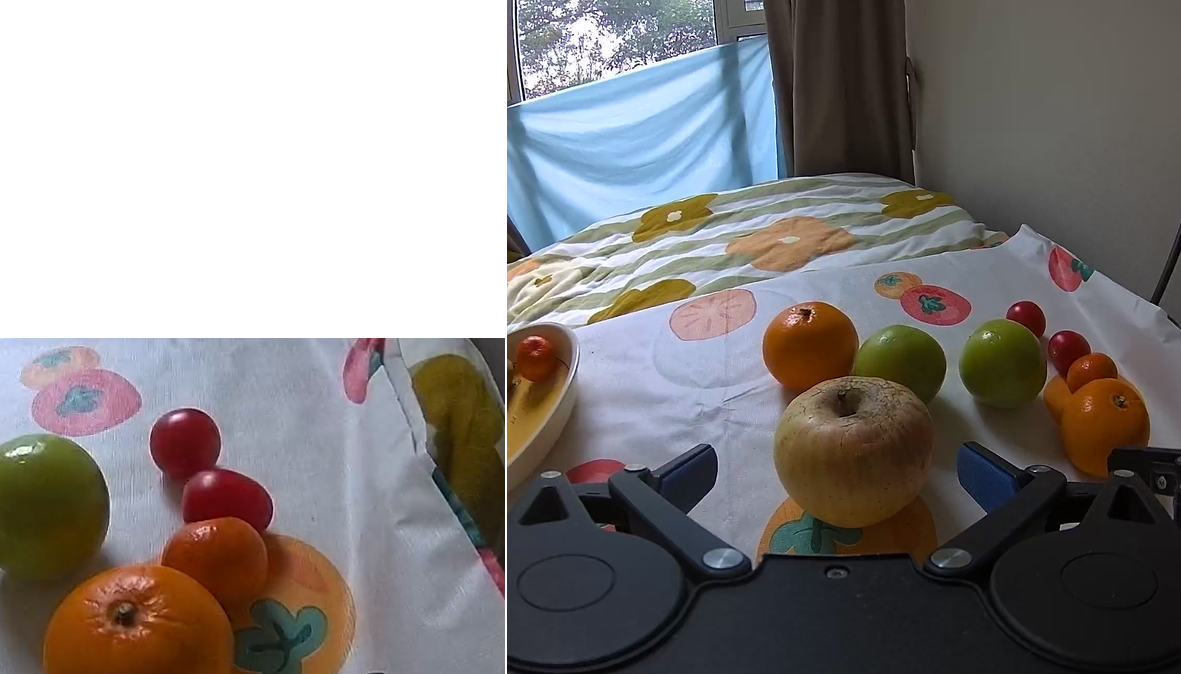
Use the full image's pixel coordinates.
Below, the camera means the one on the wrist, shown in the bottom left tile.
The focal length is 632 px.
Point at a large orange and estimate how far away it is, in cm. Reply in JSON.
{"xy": [136, 655], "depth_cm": 16.8}
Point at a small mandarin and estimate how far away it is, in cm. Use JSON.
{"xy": [214, 558], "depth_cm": 20.8}
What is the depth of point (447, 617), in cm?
16.0
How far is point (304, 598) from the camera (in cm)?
22.6
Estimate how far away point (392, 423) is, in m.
0.23
